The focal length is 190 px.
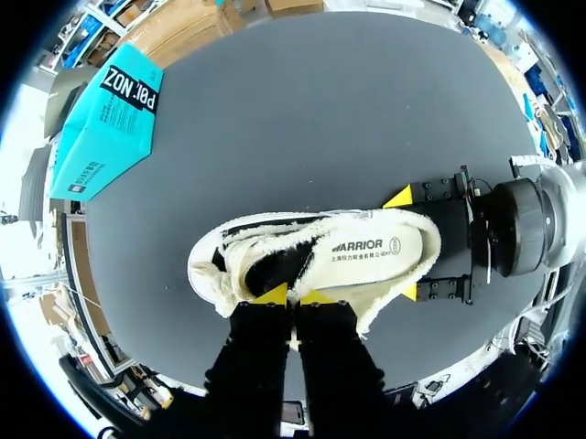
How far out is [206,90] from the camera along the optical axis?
0.242 m

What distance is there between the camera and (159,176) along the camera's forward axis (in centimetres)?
24.7

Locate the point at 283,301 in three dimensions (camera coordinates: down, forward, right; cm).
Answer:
(4.3, 9.1, -0.6)

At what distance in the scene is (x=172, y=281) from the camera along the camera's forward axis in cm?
23.6

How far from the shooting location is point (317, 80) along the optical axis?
0.215 m

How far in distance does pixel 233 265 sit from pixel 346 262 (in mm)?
104

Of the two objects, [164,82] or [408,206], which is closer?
[408,206]

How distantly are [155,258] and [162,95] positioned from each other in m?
0.311

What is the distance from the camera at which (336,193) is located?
0.207 meters

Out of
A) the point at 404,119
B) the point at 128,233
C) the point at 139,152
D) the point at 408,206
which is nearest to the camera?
the point at 408,206

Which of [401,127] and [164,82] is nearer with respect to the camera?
[401,127]

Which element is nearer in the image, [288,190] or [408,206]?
[408,206]

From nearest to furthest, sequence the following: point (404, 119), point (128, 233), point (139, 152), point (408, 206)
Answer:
point (408, 206), point (404, 119), point (139, 152), point (128, 233)

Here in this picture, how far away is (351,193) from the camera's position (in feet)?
0.670

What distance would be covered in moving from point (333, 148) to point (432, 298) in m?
0.193

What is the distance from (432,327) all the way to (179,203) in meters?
0.395

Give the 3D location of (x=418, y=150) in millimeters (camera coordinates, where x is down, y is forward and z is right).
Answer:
(-80, 193, 152)

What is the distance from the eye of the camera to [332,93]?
21.1 centimetres

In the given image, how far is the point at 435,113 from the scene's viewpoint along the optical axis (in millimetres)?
188

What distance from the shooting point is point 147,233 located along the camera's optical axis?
0.247m

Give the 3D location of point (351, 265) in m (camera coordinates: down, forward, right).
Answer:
(0.048, 0.175, 0.053)

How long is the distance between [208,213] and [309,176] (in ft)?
0.438

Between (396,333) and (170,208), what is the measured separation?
0.354 metres
